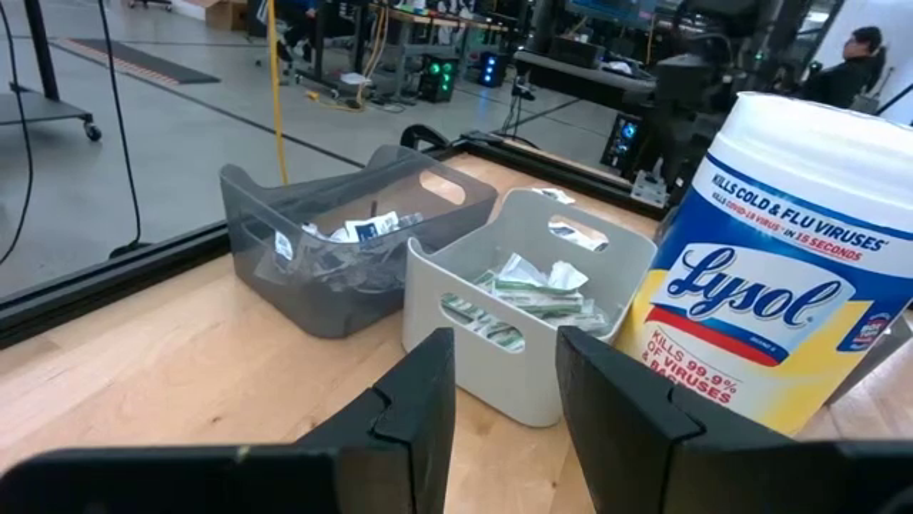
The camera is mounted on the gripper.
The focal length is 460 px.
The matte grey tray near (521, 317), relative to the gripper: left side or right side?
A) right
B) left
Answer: A
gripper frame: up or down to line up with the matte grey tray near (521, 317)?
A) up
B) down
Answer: B
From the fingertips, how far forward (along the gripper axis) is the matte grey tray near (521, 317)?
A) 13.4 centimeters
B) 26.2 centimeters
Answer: A
